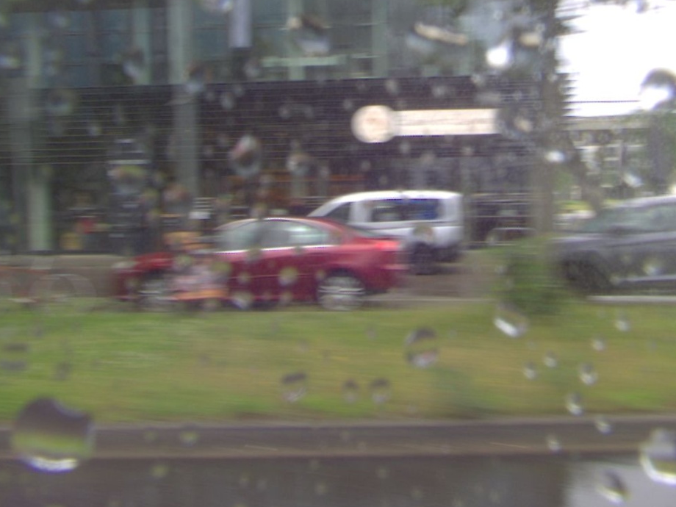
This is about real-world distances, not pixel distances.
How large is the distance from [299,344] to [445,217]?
30.8ft

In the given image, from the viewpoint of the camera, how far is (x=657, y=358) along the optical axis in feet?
20.0

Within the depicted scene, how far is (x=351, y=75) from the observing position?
84.7 ft

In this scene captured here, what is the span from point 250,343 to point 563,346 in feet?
9.69

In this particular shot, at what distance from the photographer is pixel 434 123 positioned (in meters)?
20.7

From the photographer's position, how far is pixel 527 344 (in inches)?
278

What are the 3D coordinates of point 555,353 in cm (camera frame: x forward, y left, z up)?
(645, -196, -86)

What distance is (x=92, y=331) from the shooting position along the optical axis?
27.8ft

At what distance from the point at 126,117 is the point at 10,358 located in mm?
16946

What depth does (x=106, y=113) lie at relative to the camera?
880 inches

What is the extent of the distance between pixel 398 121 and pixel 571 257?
11.4 m

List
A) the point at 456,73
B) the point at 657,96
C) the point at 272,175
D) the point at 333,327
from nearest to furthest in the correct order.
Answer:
1. the point at 333,327
2. the point at 456,73
3. the point at 272,175
4. the point at 657,96

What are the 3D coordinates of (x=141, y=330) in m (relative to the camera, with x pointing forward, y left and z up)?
(8.19, 2.18, -0.82)

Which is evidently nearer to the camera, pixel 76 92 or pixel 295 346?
pixel 295 346

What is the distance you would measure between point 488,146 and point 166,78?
1166 centimetres

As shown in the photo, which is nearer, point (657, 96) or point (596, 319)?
point (596, 319)

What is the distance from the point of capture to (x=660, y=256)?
10.1m

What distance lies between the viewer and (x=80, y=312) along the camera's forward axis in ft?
33.3

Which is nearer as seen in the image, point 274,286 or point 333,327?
point 333,327

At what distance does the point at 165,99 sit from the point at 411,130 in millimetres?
7551

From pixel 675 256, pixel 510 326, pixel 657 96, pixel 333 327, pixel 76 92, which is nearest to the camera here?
pixel 510 326

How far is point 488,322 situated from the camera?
8.21 m

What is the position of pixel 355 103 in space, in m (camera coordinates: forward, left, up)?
(21.72, -0.55, 4.37)
